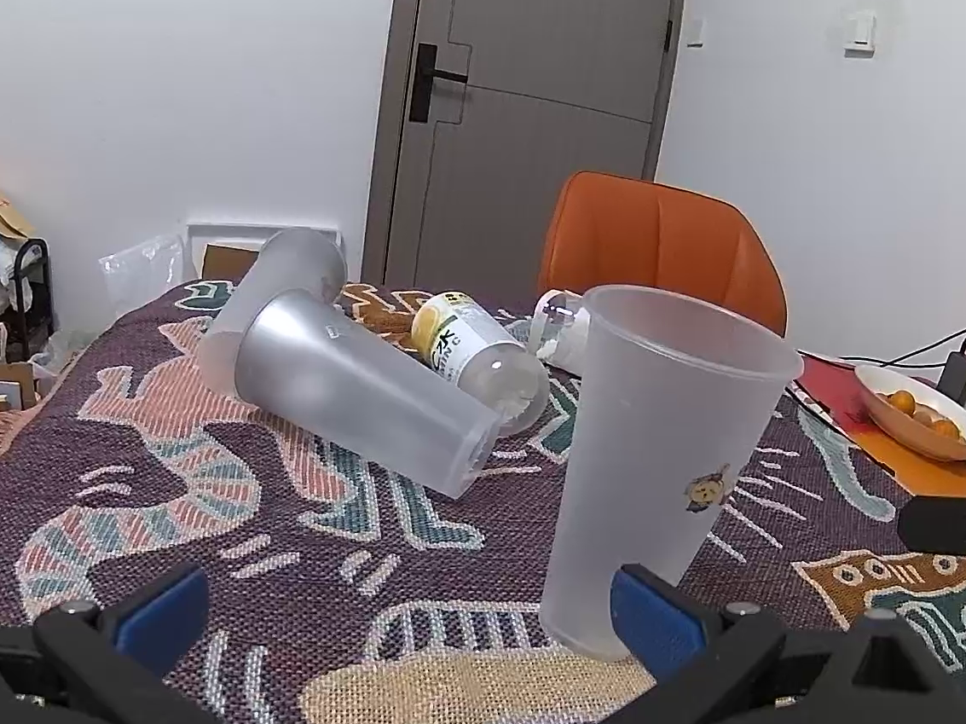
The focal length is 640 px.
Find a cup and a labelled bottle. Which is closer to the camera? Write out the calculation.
Cup: pixel (308, 363), depth: about 36.0 cm
Labelled bottle: pixel (459, 340), depth: about 43.1 cm
Depths: 36.0 < 43.1
Closer to the camera: cup
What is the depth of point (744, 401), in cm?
18.3
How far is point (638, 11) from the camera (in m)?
1.475
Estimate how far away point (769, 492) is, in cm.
39.5
